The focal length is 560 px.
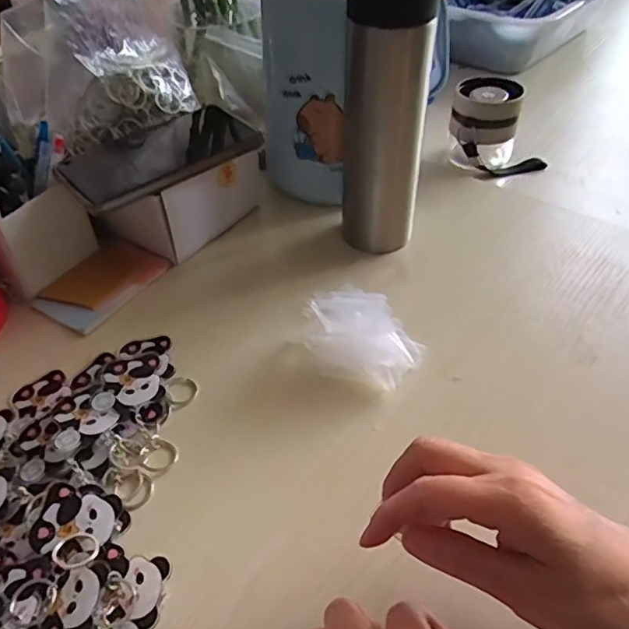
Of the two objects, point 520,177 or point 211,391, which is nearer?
point 211,391

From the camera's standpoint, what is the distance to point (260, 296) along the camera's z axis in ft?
1.59

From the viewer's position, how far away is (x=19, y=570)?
0.977ft

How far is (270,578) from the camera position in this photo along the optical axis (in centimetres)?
30.9

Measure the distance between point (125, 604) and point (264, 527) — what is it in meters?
0.09

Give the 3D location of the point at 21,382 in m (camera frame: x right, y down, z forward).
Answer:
(-0.220, 0.051, 0.409)

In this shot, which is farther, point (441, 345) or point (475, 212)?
point (475, 212)

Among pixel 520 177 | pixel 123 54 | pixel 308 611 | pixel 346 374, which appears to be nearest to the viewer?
pixel 308 611

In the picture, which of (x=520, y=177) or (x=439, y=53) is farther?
(x=520, y=177)

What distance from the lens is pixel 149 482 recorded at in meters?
0.35

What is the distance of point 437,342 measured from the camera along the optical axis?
42.6 centimetres

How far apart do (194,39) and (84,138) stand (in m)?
0.21

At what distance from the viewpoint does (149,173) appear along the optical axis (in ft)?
1.97

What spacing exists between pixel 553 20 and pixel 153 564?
76.7 centimetres

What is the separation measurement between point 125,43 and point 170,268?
203 mm

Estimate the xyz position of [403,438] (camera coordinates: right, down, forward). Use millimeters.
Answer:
(58, 82, 372)

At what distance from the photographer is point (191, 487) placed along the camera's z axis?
0.35 m

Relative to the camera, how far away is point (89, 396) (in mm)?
382

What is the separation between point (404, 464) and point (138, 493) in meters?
0.17

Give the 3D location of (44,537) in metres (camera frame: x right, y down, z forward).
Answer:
(-0.156, 0.129, 0.313)

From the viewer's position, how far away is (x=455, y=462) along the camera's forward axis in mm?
263

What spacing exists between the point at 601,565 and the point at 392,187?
323 mm

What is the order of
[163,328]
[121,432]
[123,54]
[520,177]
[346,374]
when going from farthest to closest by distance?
[520,177], [123,54], [163,328], [346,374], [121,432]
